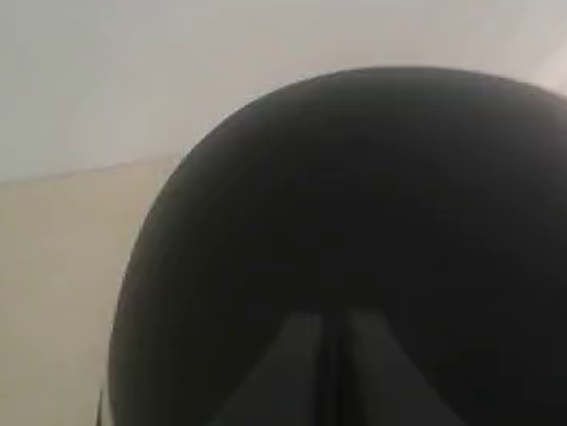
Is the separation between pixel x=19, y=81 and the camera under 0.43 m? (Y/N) N.
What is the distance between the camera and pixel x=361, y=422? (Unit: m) About 0.09 m.
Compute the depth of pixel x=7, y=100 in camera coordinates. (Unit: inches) About 24 in.
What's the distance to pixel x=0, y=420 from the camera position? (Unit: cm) About 52 cm.
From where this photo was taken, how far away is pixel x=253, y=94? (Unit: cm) About 81 cm.
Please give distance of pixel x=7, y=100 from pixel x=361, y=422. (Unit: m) About 0.58 m.
